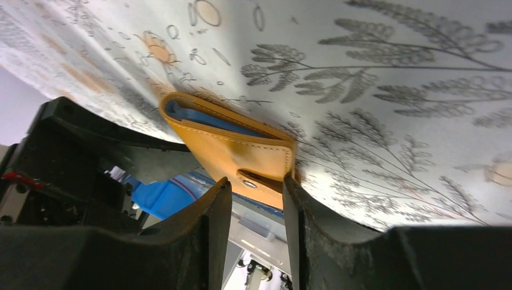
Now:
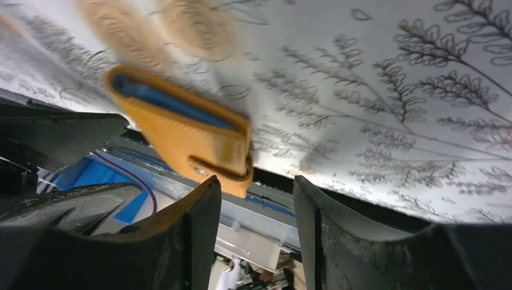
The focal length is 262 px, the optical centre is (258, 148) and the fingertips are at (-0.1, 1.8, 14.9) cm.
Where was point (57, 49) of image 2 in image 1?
[133, 101]
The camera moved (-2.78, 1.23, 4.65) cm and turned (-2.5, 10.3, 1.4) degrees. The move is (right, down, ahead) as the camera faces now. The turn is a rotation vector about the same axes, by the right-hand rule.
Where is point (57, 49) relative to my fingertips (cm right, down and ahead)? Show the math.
Match in image 1: (133, 101)
Lens distortion: small
With the camera's turn undone = (133, 101) rotated by (2.5, -10.3, -1.4) degrees = (66, 87)
Parallax in y = 87 - 49 = 38 px
Pixels from centre = 87 - 148 = -61 px
Depth = (focal length * move down - pixels from centre * move ahead) / parallax = (262 * 1.23 - (-61) * 4.65) / 38 = (322.26 - (-283.65)) / 38 = 605.91 / 38 = 15.9 cm
Right of the camera ~ -12.4 cm
Down from the camera ~ -6.1 cm
Offset = (right, down, depth) - fingertips = (-12.4, -6.1, 15.9) - (-0.1, 1.8, 14.9) = (-12.3, -7.9, 1.0) cm
Would the fingertips close on that exact spot? no
